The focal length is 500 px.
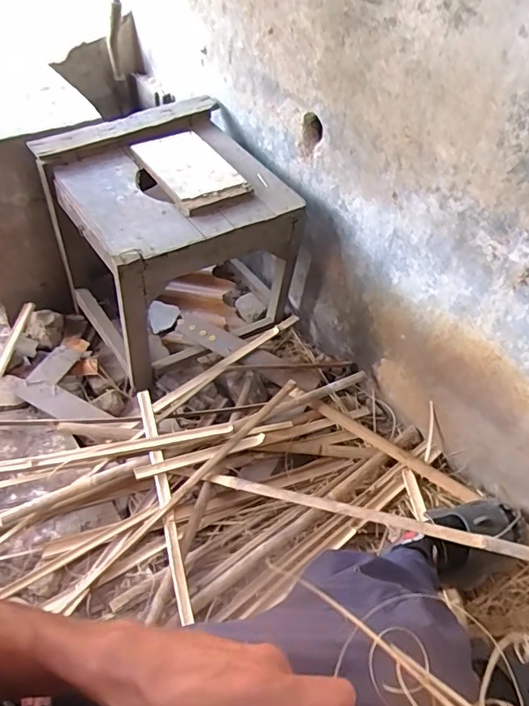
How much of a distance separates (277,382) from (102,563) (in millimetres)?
539

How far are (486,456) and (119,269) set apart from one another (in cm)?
80.2

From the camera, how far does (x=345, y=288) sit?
1154 mm

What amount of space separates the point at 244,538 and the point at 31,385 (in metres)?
0.578

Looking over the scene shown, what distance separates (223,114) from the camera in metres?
1.229

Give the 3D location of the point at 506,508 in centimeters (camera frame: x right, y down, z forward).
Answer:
(46.0, 29.6, 95.2)

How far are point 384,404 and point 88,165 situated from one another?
848 mm

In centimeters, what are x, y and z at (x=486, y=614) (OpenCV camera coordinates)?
(39.4, 46.5, 89.3)

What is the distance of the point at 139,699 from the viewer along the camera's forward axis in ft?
0.921

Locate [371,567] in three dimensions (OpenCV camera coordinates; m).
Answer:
(0.120, 0.240, 0.563)

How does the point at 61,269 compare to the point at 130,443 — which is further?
the point at 61,269

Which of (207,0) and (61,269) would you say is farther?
(61,269)

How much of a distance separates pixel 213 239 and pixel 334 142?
1.006ft

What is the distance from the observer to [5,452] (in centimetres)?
108.1

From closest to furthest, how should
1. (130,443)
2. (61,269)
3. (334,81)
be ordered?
(334,81) → (130,443) → (61,269)

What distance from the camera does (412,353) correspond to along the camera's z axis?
3.495ft

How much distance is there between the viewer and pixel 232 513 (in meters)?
1.020

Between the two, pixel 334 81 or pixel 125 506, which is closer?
pixel 334 81

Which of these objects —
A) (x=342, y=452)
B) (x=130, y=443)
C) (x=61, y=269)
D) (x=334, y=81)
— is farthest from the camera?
(x=61, y=269)

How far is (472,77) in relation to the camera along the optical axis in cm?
71.4

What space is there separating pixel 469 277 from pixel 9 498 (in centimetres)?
97.4

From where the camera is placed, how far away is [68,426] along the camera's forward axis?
1058 millimetres

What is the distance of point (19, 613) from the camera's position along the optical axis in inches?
15.07
